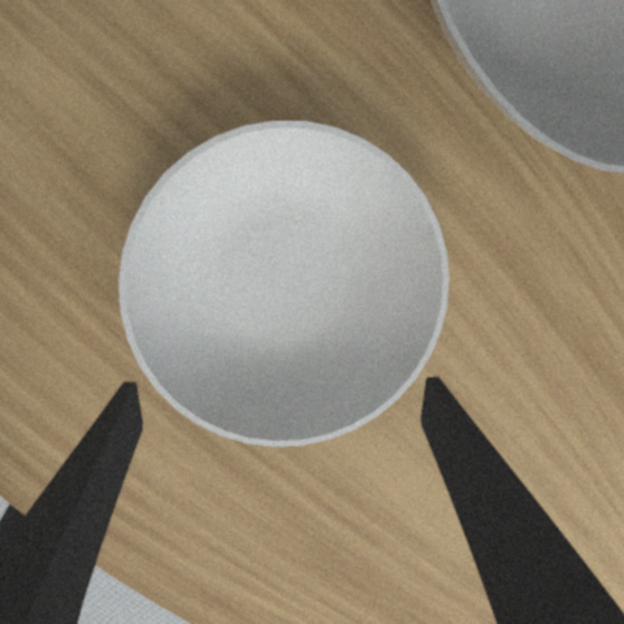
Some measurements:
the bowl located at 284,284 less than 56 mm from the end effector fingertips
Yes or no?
no
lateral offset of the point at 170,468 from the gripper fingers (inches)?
left 2.3 in
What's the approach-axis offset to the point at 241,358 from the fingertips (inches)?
3.7 in
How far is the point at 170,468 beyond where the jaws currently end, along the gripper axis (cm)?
8.8 cm
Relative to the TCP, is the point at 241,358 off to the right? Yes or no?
no
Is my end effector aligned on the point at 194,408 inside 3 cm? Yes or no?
no
